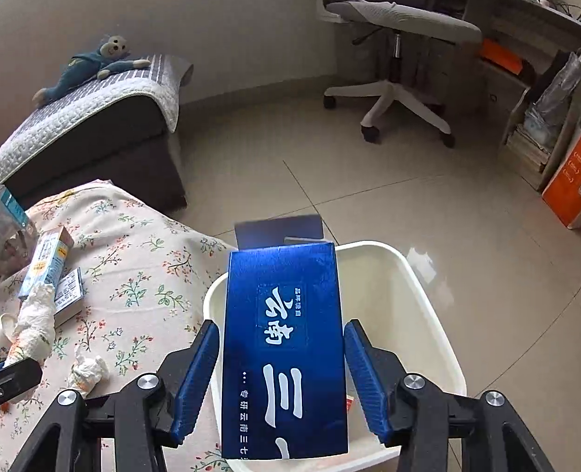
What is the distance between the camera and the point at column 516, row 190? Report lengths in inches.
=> 31.0 in
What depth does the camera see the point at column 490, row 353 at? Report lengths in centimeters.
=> 45.2 cm
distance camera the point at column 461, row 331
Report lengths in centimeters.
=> 49.6 cm
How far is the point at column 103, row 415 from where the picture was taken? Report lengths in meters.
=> 0.058 m
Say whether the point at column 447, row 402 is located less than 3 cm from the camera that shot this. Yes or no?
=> no
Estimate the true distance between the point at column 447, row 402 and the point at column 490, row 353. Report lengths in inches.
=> 22.6 in
